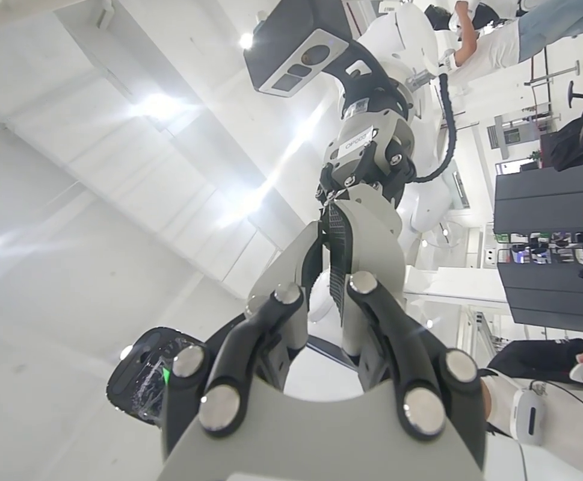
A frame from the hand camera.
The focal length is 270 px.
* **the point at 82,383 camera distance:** 161.4 in
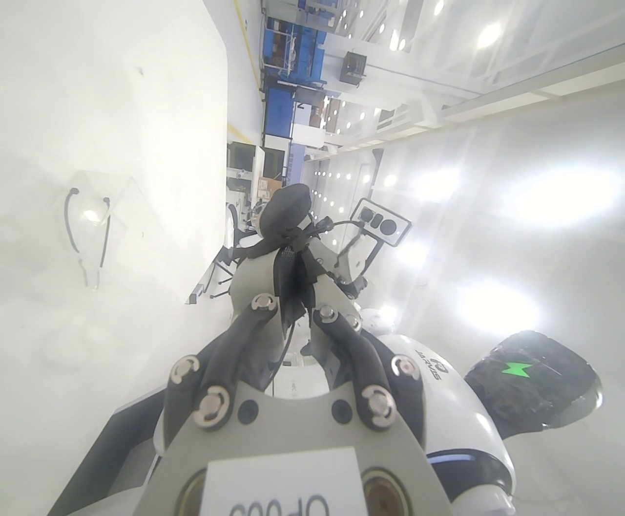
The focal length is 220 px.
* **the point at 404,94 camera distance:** 180.2 in
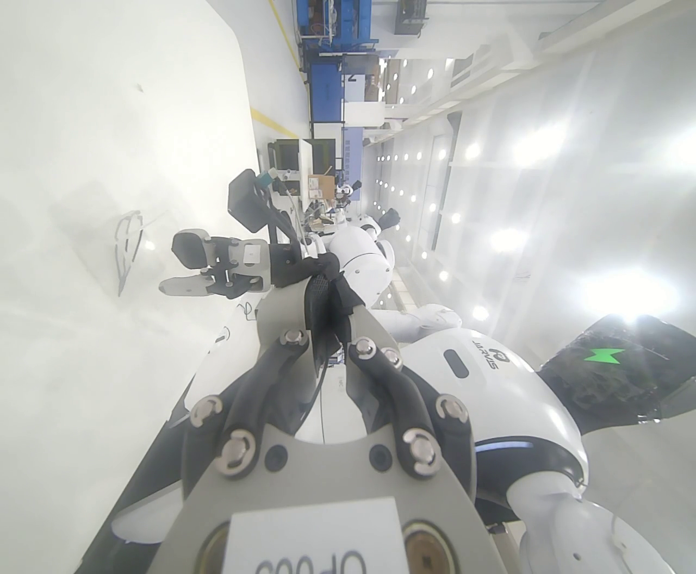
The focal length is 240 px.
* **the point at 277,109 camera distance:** 133.4 in
